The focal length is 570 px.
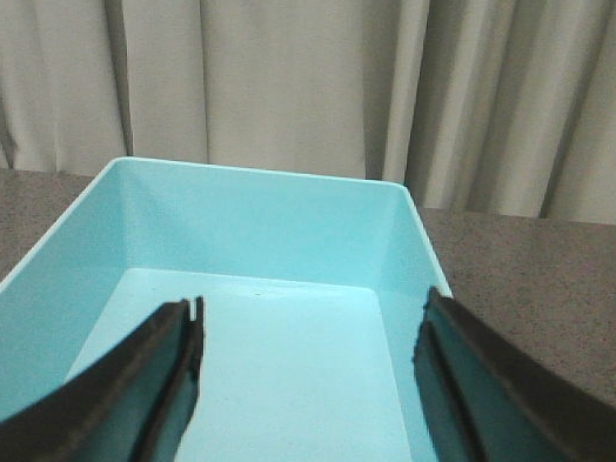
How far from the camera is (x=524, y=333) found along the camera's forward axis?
486 mm

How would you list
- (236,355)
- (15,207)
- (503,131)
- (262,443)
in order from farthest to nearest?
1. (503,131)
2. (15,207)
3. (236,355)
4. (262,443)

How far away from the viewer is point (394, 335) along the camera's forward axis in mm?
430

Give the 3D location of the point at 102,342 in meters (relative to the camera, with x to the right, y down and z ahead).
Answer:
(-0.145, 0.079, 0.415)

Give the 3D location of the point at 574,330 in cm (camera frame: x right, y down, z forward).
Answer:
(22.5, 8.4, 49.7)

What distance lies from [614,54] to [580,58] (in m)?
0.04

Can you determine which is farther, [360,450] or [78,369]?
[78,369]

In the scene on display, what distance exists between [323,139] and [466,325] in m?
0.57

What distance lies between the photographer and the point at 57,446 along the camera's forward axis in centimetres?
6.8

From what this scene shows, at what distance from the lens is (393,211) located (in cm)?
47.6

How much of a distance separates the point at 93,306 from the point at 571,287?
0.43 m

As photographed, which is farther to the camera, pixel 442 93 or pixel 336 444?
pixel 442 93

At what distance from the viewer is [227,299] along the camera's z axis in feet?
1.57

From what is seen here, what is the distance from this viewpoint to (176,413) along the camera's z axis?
10.4 cm

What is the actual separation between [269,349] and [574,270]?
0.34m

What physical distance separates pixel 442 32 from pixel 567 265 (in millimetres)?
281

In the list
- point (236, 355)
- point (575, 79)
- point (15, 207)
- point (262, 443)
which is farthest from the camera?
point (575, 79)

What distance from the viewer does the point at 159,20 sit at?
58.1 cm

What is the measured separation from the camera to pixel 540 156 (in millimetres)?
670

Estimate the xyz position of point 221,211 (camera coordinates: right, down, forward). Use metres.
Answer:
(-0.072, -0.017, 0.481)

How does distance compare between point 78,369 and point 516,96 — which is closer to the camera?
point 78,369

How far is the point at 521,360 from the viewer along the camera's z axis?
0.09m

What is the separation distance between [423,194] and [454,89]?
0.14 m
